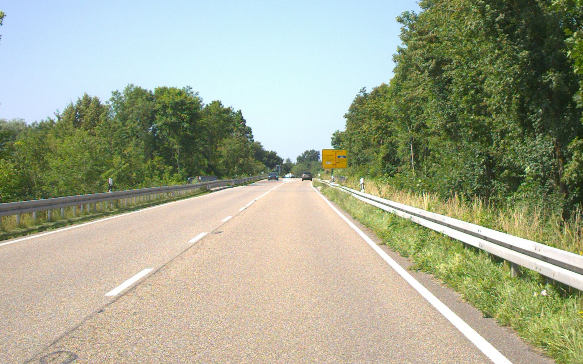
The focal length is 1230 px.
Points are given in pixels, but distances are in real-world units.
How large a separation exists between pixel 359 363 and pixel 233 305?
432 centimetres

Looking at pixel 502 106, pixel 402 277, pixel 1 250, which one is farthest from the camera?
pixel 502 106

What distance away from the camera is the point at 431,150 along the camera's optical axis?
6652cm

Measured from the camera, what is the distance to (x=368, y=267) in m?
19.5

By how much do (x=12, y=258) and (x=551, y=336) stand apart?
13.0 m

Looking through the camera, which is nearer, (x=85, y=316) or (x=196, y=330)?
(x=196, y=330)

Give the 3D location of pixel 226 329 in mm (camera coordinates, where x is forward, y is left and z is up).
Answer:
(11892, 630, -1419)

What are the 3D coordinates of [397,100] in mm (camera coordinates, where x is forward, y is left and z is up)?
(76008, -6550, 5012)

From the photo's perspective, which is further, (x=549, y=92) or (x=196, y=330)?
(x=549, y=92)

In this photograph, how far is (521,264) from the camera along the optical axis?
1490cm

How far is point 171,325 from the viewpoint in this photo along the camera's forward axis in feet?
40.1

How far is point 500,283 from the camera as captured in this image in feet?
47.0

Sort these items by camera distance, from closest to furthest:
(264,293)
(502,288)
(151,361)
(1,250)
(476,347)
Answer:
(151,361) → (476,347) → (502,288) → (264,293) → (1,250)

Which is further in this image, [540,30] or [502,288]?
[540,30]

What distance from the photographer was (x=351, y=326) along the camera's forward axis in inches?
482

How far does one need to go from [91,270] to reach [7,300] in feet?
14.1

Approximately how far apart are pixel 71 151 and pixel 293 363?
68.4 meters

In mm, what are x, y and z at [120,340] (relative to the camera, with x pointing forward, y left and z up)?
(11161, 1548, -1427)

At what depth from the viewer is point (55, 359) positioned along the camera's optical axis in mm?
9991

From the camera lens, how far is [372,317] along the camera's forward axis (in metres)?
13.0

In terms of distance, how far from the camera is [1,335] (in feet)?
37.5

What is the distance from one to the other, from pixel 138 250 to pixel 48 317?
10.8 metres

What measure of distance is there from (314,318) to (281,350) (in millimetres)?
2259
